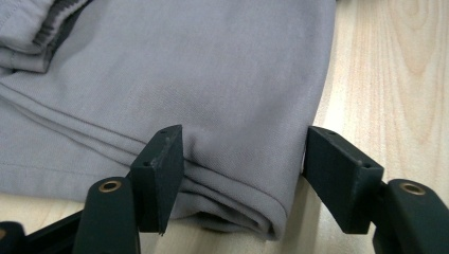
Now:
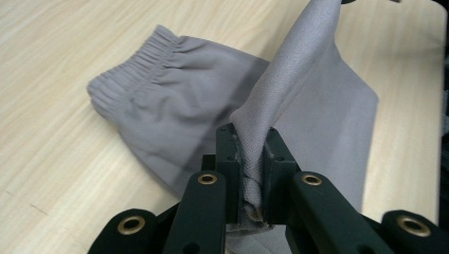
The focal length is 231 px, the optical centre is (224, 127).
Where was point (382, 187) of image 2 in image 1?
[447, 99]
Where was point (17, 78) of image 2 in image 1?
out of view
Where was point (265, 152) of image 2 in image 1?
on the gripper
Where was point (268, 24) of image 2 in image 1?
out of view
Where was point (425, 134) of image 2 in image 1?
out of view
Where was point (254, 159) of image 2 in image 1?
moved
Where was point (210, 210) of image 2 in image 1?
on the gripper
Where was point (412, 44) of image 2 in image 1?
out of view
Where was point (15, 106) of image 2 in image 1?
out of view
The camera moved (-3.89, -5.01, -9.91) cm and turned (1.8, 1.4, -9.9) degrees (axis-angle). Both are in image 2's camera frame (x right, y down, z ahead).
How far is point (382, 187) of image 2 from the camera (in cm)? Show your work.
Same point in image 1: (447, 99)
Lens distortion: small
With the camera's turn undone = (447, 99) rotated by (-1.8, -1.4, 9.9) degrees = (437, 144)
Parallax in x = 437 - 382 = 55 px
Pixels from centre = 437 - 224 = 213 px
Depth = (focal length * move right - pixels from centre * move ahead) / parallax = (231 * (-3.89) - 213 * (-9.91)) / 55 = (-898.59 - (-2110.83)) / 55 = 1212.24 / 55 = 22.0 cm
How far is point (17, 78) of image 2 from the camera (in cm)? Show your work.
Same point in image 1: out of view, so can't triangulate
Estimated depth ~ 25.7 cm
